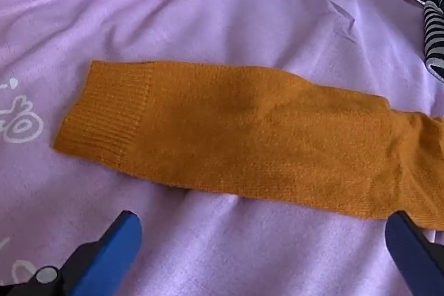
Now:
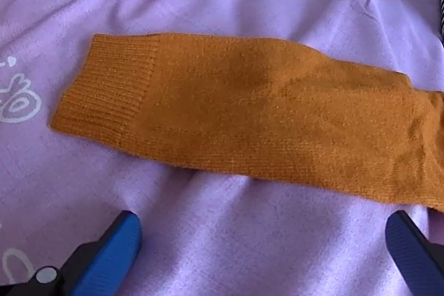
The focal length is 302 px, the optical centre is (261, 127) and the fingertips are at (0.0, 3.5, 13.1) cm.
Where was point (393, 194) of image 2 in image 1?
[370, 210]
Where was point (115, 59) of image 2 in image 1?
[113, 84]
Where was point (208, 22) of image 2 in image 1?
[199, 49]
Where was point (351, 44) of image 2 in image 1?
[334, 68]
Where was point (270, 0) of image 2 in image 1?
[257, 26]
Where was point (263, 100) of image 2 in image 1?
[250, 125]
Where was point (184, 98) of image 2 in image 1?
[177, 122]
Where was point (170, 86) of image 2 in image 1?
[164, 111]
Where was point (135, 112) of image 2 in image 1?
[132, 136]
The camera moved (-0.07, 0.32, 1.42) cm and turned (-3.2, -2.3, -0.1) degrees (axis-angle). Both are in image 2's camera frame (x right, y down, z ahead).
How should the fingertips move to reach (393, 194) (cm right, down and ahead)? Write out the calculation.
Same point in image 1: (370, 210)
Lens distortion: too large to triangulate
Estimated depth: about 14.3 cm
Right of the camera: about 6.8 cm
Down from the camera: about 3.4 cm
Offset = (right, down, depth) - fingertips = (6.8, 3.4, 14.3) - (0.0, 3.5, 13.1) = (6.8, -0.1, 1.2) cm
Would the fingertips close on that exact spot? no
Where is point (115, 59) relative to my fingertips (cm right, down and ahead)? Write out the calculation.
Same point in image 1: (113, 84)
Lens distortion: too large to triangulate
Estimated depth: about 15.4 cm
Right of the camera: about -8.3 cm
Down from the camera: about -3.9 cm
Offset = (right, down, depth) - fingertips = (-8.3, -3.9, 15.4) - (0.0, 3.5, 13.1) = (-8.3, -7.4, 2.3) cm
Would the fingertips close on that exact spot? no
